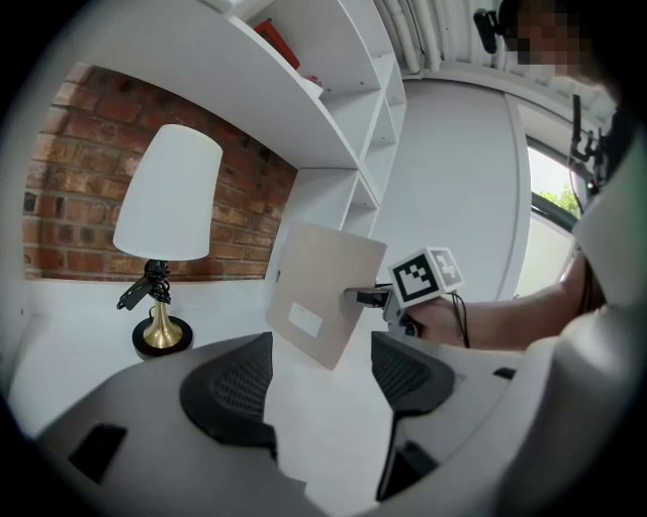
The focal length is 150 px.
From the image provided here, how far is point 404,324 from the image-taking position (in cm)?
20.1

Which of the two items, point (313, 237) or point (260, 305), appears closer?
point (313, 237)

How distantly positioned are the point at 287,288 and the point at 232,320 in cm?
19.3

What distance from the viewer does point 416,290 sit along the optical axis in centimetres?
17.9

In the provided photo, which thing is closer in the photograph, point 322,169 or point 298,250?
point 298,250

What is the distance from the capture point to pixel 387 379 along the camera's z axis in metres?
0.07

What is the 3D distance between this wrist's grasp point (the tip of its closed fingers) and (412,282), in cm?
13.4

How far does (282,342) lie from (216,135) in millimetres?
599

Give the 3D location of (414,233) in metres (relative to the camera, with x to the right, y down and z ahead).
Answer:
(0.555, -0.145, 0.839)

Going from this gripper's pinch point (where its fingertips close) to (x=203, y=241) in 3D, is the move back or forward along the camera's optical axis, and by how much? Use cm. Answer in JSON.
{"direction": "forward", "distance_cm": 8.6}

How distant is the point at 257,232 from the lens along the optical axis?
1.766 ft

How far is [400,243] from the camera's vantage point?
87.8 centimetres

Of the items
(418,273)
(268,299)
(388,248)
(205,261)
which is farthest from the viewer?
(388,248)

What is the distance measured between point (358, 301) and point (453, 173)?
3.510 ft

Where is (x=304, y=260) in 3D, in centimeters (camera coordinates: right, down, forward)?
(-4.4, 0.6, 36.4)

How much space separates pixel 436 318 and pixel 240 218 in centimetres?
56.0

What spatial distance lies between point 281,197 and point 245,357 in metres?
0.60

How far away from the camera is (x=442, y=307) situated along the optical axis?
0.556 ft

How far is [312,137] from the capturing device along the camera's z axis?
0.962ft

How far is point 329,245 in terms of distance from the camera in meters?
0.33

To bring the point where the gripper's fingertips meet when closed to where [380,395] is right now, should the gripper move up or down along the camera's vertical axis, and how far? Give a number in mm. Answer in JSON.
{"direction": "down", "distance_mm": 274}

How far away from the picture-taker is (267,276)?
0.53m

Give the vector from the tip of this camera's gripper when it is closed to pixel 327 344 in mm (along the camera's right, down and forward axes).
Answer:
(1, 152, 221)

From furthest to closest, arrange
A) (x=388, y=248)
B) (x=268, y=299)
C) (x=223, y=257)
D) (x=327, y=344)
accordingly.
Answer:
(x=388, y=248), (x=268, y=299), (x=223, y=257), (x=327, y=344)

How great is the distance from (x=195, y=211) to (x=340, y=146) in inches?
12.35

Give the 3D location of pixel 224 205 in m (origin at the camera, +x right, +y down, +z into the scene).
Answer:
(-0.299, -0.159, 0.407)
